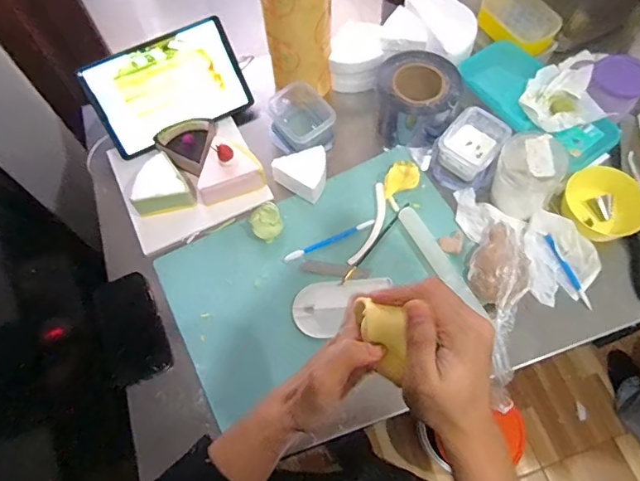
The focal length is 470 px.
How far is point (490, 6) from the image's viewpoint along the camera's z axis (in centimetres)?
81.1

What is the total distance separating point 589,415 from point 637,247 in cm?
77.8

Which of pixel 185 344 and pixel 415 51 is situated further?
pixel 415 51

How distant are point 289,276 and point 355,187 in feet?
0.60

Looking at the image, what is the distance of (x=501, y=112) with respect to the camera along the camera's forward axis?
0.73 m

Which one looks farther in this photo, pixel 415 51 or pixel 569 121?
pixel 415 51

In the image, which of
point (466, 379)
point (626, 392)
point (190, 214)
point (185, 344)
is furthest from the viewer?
point (626, 392)

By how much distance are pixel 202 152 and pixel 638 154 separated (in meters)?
0.70

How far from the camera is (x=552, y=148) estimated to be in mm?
640

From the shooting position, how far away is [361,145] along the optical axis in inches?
34.43

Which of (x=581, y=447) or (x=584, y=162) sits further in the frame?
(x=581, y=447)

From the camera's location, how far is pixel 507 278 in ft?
2.02

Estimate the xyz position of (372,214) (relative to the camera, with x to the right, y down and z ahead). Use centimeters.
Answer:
(8.1, -4.0, 72.6)

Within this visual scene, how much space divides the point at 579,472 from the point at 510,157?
0.98 m

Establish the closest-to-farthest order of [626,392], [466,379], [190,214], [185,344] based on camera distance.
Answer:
1. [466,379]
2. [185,344]
3. [190,214]
4. [626,392]

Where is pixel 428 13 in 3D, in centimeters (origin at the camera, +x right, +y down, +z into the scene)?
(18.7, -38.9, 80.3)

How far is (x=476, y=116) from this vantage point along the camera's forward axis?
73.6 centimetres

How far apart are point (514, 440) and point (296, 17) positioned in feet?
3.31

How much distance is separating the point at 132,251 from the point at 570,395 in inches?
47.46

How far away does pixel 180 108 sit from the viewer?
0.78m

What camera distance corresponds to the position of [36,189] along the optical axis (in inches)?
35.95

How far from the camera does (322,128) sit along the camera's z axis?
73.7cm

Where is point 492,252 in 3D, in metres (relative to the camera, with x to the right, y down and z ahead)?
(0.235, 0.016, 0.634)
